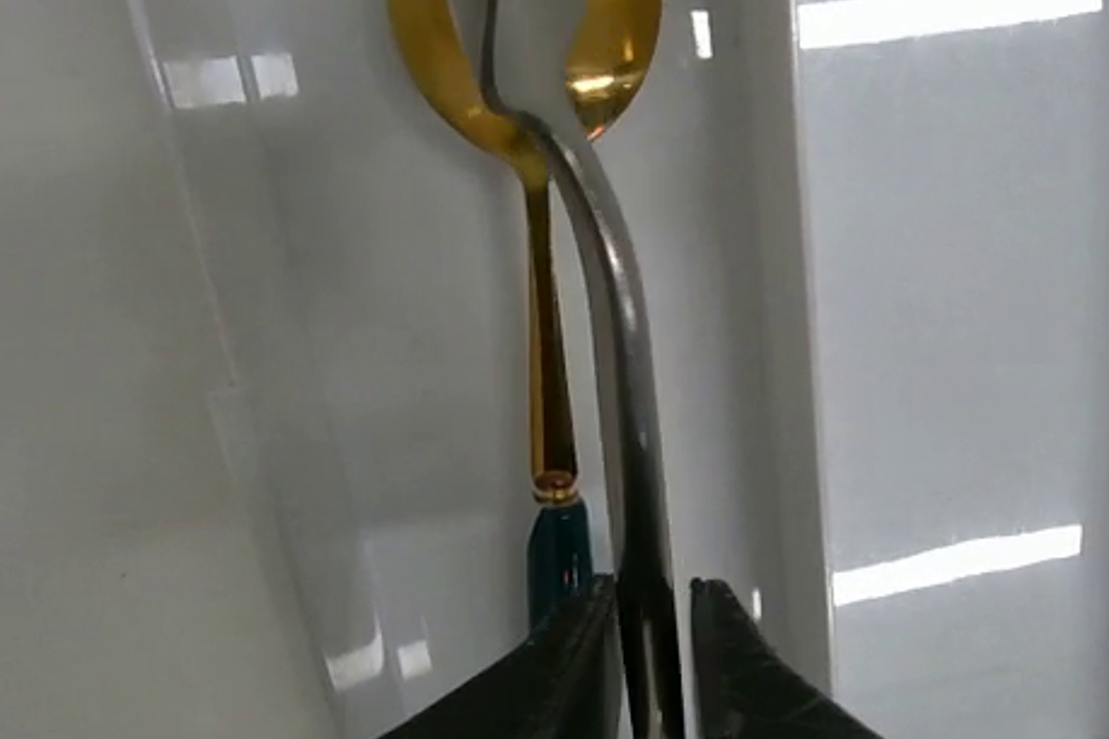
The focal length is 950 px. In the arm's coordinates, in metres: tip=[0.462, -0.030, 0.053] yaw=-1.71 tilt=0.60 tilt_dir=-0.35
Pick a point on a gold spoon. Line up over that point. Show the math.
Gold spoon: pixel (619, 32)
Going straight down, the gripper lands at: (651, 596)
Offset right in the image ≈ -0.002 m
Offset up in the image ≈ 0.085 m
Image right, in the arm's axes = (cos(yaw), sin(yaw)) = (cos(-1.71), sin(-1.71)) = (-0.139, -0.990)
Image up, in the arm's axes = (-sin(yaw), cos(yaw)) = (0.990, -0.139)
Move = offset right · image right + offset up · image up = -0.002 · (-0.139, -0.990) + 0.085 · (0.990, -0.139) = (0.084, -0.010) m
New position = tip + move = (0.462, -0.030) + (0.084, -0.010) = (0.546, -0.040) m
Distance to move = √(0.084² + (-0.010)²) = 0.085 m
Lined up before moving (within 0.02 m)? 0.085 ≥ 0.02, so no
